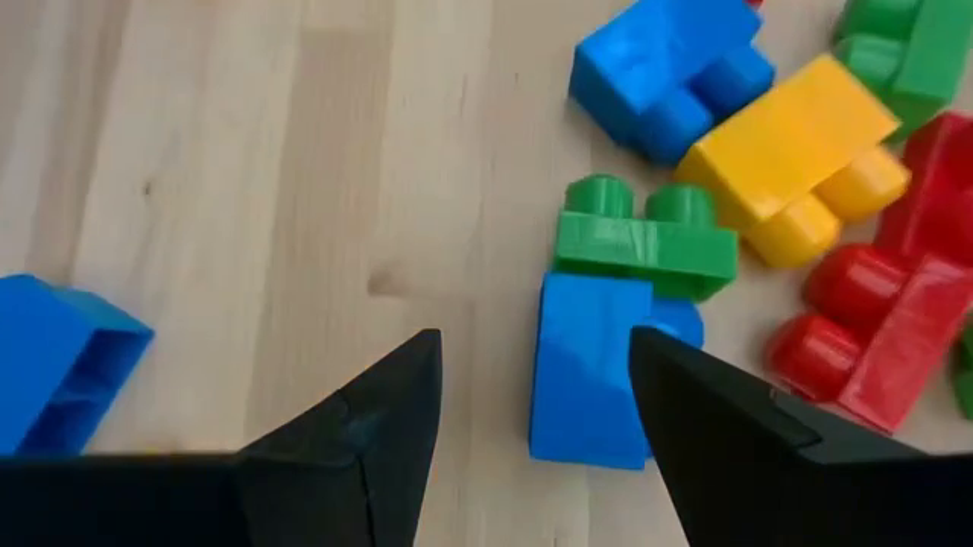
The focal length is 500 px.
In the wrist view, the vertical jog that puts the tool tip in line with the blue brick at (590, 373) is 33 millimeters down.
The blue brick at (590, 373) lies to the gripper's right.
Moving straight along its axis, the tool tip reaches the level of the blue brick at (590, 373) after 46 millimeters.
